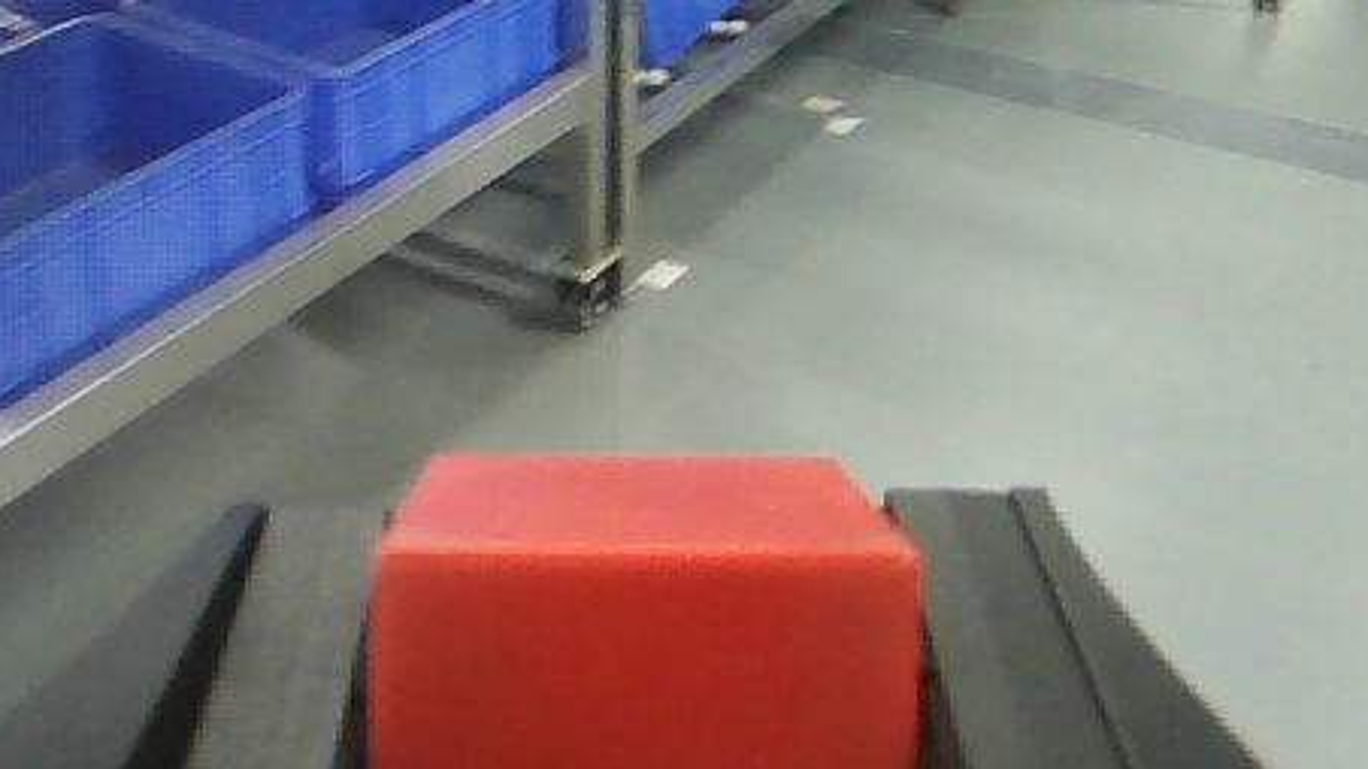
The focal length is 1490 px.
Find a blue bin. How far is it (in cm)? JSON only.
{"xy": [434, 31], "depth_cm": 161.7}
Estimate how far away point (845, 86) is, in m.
2.752
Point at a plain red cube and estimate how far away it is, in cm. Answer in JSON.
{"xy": [649, 664], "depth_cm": 8.9}
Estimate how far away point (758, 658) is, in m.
0.089
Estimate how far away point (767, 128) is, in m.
2.596
